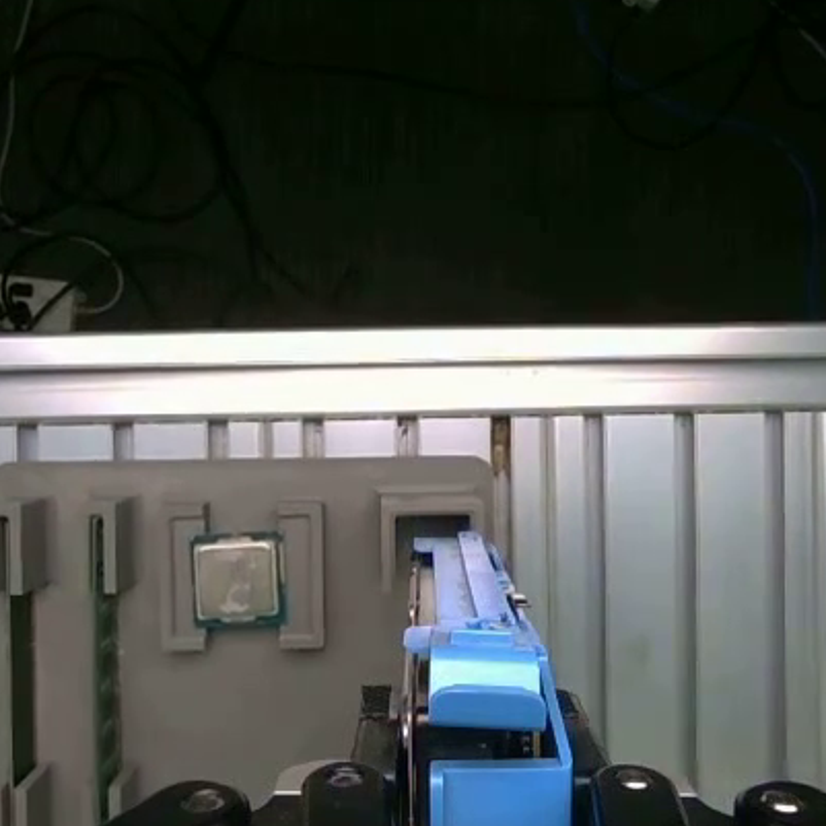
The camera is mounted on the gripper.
If someone accidentally deleted half the image and the part of the grey tray at (242, 717) survived, which half went, left or right?
Answer:
right
Is the strip of image to the left of the processor chip at (235, 579) narrower than the strip to its right?
Answer:
yes
If air were blown at the processor chip at (235, 579) from the outside inward toward the photo's middle, which way would the processor chip at (235, 579) be pushed, left or right?
Answer:
right
